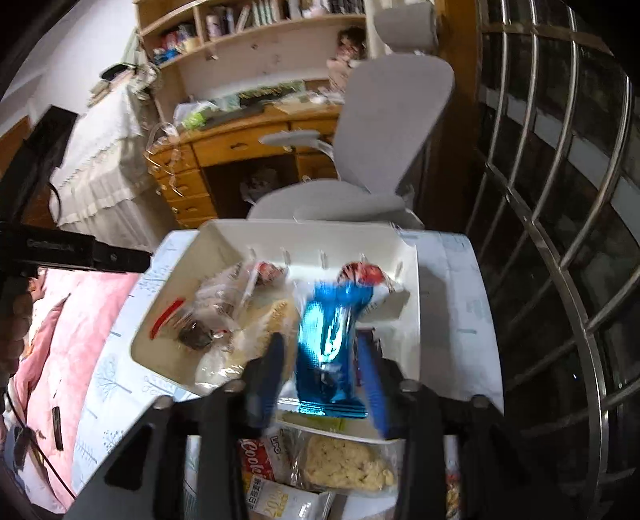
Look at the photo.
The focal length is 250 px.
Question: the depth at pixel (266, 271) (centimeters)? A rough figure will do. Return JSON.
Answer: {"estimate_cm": 36}

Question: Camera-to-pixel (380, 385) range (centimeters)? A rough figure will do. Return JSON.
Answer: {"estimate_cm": 8}

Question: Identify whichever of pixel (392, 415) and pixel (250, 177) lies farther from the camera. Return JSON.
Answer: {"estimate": "pixel (250, 177)"}

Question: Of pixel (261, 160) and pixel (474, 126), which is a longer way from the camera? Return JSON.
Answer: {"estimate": "pixel (261, 160)"}

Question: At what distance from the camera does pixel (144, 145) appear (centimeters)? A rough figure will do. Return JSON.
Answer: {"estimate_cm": 101}

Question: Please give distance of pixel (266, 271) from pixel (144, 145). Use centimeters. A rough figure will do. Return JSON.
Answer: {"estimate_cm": 137}

